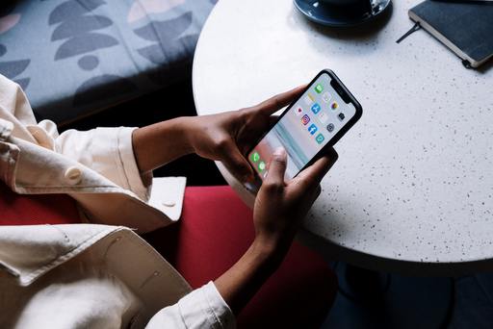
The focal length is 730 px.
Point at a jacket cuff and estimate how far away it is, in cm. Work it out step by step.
Pixel: (132, 166)
Edge pixels: (119, 128), (144, 200)
Apparent size = sqrt((144 - 119)^2 + (200 - 128)^2) = 76 px
Actual size: about 10.1 cm
Distance from the camera = focal length * actual size / apparent size = 730 * 10.1 / 76 = 97.0 cm
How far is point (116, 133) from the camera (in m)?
0.958
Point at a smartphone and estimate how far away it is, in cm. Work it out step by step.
Pixel: (308, 125)
Edge pixels: (257, 173), (347, 89)
Apparent size = sqrt((347 - 257)^2 + (173 - 89)^2) = 123 px
Actual size: about 14.3 cm
Distance from the camera = focal length * actual size / apparent size = 730 * 14.3 / 123 = 84.9 cm
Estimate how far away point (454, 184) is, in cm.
84.7
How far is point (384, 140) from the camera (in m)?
0.890
